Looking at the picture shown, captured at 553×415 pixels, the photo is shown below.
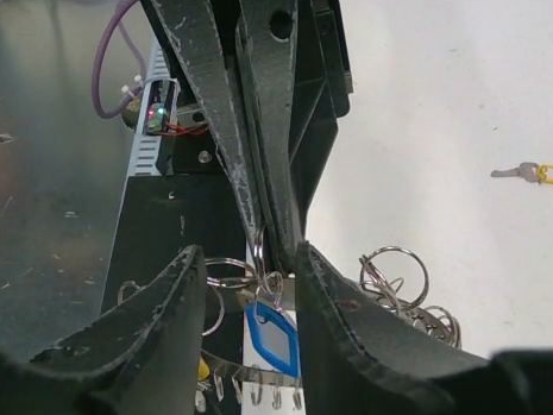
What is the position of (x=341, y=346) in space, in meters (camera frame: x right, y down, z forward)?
(0.010, 0.021, 0.079)

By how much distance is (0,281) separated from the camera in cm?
46.2

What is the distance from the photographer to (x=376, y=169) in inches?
21.03

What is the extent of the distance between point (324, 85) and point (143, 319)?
0.464 ft

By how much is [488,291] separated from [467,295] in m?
0.02

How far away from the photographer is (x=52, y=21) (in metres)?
0.67

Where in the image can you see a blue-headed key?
[272,337]

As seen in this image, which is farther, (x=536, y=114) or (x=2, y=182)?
(x=536, y=114)

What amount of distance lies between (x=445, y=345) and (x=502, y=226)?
0.46 metres

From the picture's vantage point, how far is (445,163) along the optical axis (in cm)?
53.8

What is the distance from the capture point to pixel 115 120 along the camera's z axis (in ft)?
1.88

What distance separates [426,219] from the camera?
19.73 inches

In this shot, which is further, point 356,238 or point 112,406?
point 356,238

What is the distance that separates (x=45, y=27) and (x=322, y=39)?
0.59 meters

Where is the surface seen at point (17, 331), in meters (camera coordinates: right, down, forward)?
(-0.226, 0.107, 0.437)

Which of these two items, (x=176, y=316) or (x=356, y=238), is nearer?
(x=176, y=316)

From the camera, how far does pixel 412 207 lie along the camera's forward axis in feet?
1.67

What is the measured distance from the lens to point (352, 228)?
494 mm
